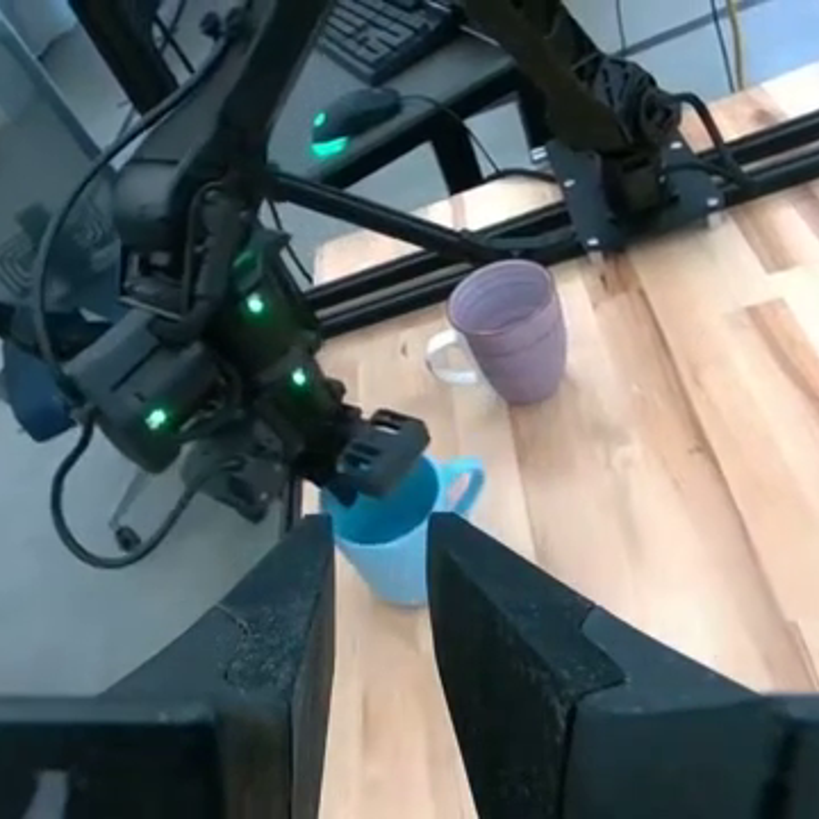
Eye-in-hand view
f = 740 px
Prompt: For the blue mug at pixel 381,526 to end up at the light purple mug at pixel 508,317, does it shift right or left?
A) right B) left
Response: A)

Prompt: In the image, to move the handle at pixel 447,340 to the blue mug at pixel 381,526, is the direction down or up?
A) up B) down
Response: B)

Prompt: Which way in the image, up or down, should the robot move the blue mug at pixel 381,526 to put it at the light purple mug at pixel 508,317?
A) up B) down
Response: A)

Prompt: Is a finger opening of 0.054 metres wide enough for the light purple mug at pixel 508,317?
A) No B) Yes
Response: A)

